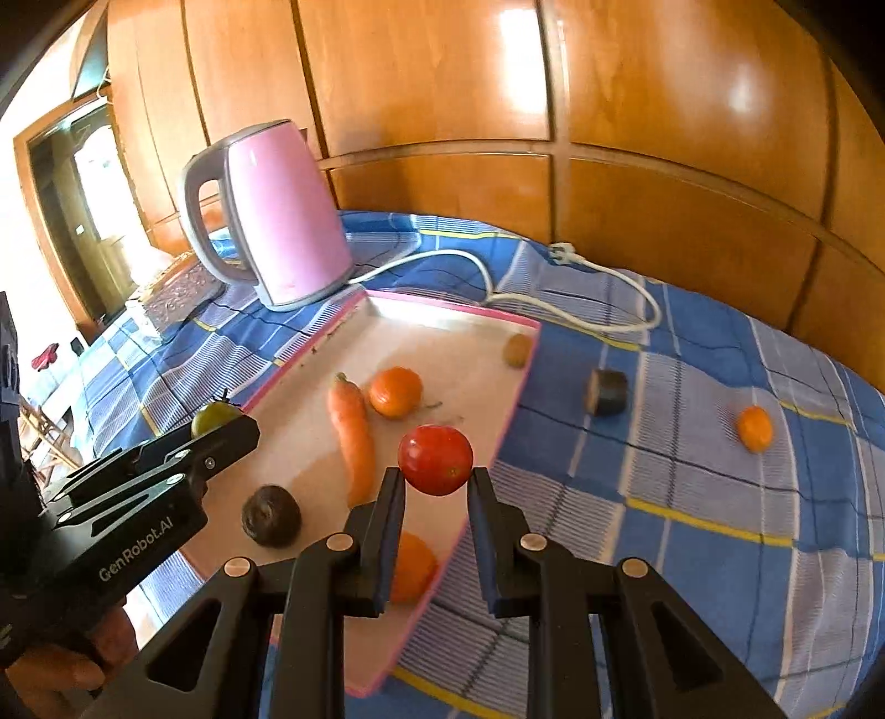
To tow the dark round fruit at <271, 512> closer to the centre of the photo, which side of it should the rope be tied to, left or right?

right

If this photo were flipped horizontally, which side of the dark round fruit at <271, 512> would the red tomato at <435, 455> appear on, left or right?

left

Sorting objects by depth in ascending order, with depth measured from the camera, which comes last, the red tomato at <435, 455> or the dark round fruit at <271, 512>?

the dark round fruit

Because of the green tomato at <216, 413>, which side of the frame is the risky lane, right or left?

left

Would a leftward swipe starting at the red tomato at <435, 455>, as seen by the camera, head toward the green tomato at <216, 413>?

yes

